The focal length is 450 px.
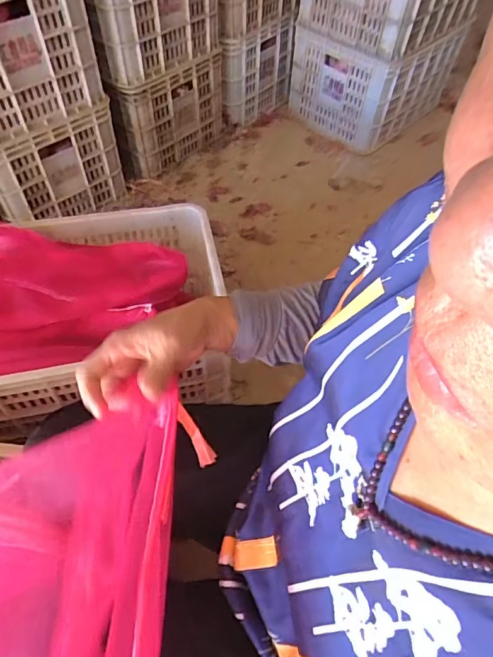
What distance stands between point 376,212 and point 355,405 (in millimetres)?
1152

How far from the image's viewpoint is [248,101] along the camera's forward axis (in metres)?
1.466

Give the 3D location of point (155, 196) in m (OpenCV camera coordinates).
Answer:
(-0.271, -0.392, 1.338)

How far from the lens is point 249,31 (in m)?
1.312

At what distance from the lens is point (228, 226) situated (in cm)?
126.8

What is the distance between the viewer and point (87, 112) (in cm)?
108.5

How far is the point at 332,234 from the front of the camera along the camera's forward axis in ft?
4.181

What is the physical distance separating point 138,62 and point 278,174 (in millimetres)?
500

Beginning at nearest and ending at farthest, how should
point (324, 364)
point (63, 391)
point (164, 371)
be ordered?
point (324, 364), point (164, 371), point (63, 391)

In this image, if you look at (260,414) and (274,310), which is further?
(260,414)

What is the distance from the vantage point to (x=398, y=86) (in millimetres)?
1325

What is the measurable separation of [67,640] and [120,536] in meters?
0.086

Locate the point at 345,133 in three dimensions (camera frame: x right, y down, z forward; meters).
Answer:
(0.321, -0.629, 1.456)

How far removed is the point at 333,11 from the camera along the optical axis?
1.271m

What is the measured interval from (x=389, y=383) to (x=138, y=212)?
73.7 centimetres

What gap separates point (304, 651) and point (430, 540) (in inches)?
6.37

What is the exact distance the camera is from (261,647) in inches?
16.34

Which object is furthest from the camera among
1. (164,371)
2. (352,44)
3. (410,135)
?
(410,135)

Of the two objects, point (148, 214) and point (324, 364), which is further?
point (148, 214)

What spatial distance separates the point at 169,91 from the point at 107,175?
0.279 metres

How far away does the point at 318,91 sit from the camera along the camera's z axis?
1448mm

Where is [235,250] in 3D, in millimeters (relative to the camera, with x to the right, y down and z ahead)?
(-30, -215, 1236)

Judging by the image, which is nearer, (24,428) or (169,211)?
(24,428)
